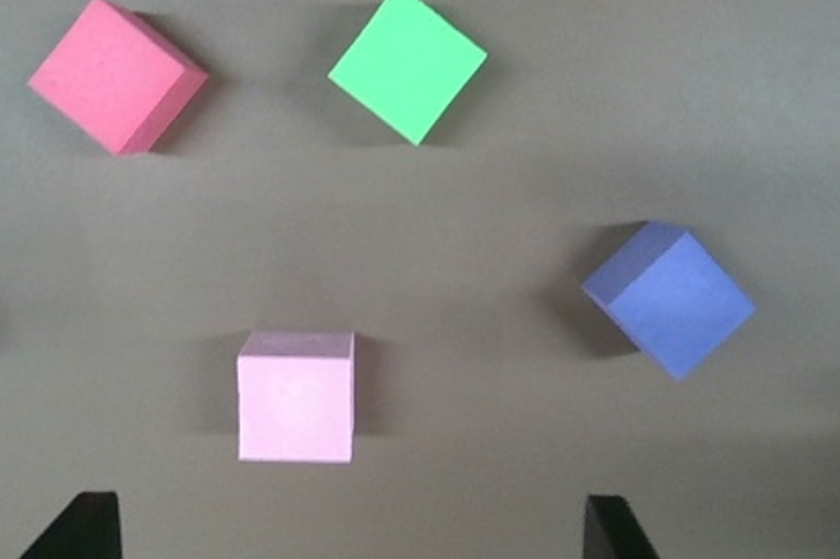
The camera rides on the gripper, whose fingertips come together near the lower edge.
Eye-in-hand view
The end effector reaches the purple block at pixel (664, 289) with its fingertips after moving 154 mm to the right, 13 mm up and 270 mm forward.
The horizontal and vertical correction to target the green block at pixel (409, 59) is 14 mm to the right and 135 mm up.
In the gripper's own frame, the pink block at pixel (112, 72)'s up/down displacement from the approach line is 129 mm up.
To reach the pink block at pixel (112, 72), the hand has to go left.
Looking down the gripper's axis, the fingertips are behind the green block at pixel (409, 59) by 258 mm.
